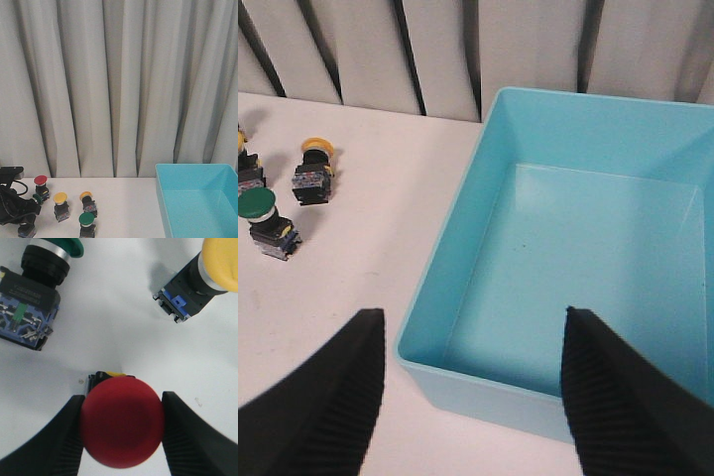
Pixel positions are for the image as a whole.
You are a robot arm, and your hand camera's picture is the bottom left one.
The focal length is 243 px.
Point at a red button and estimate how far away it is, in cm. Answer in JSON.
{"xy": [121, 428], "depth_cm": 9.6}
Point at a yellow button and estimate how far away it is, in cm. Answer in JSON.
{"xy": [234, 263], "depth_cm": 12.7}
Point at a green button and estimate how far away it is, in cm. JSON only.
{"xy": [30, 298], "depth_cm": 15.9}
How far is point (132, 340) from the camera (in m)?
0.204
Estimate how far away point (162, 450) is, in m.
0.201
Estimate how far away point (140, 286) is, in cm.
21.0
